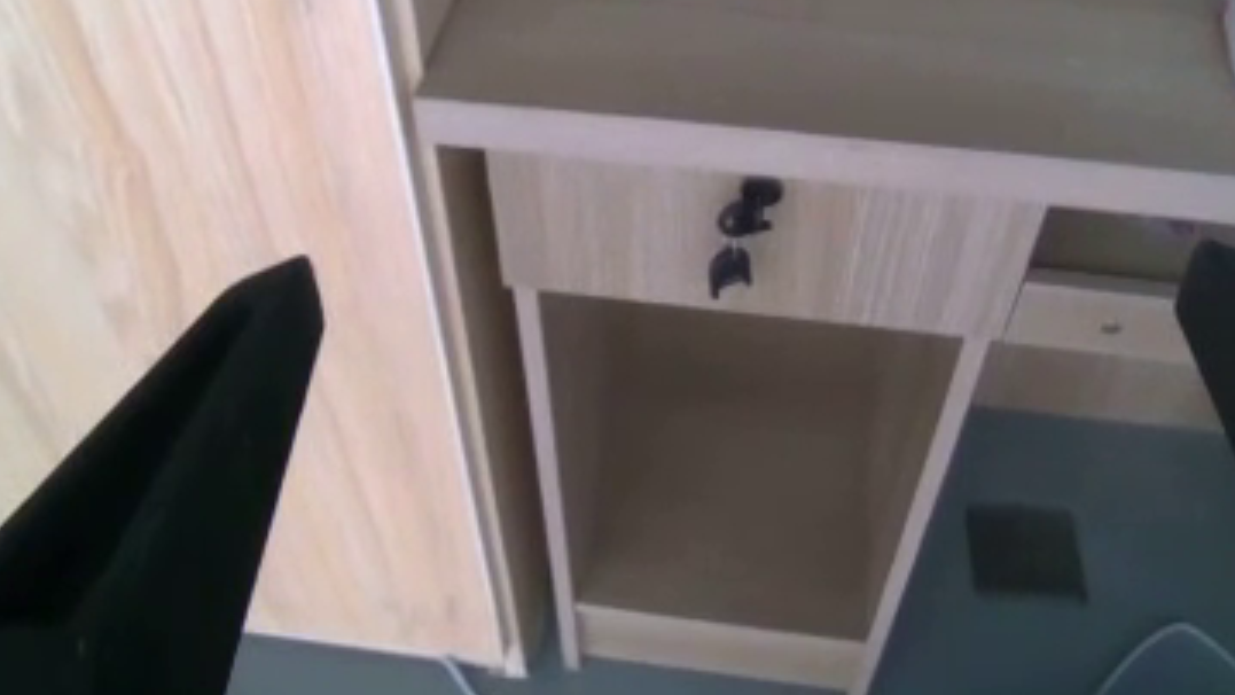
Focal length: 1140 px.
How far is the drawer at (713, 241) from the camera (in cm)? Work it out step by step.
Physical size: about 28.8 cm
Opposite edges: (498, 221), (1018, 271)
Size in pixels = sqrt((1018 - 498)^2 + (271 - 221)^2) = 522 px
Depth = focal length * physical size / size in pixels = 1140 * 28.8 / 522 = 62.9 cm
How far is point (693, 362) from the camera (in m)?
1.165
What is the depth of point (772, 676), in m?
1.079
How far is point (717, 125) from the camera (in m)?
0.553
